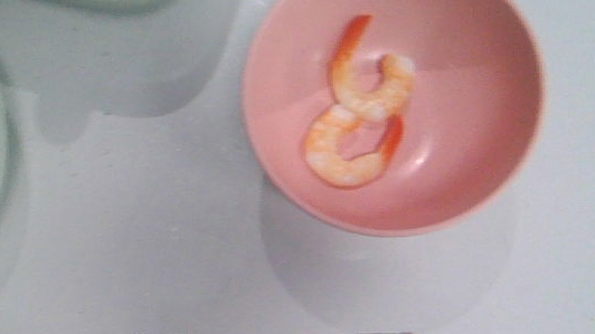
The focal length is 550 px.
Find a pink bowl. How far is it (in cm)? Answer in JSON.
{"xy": [471, 117], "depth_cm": 27.9}
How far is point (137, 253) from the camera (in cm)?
30.1
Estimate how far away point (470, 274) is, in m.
0.297
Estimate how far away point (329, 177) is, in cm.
28.9
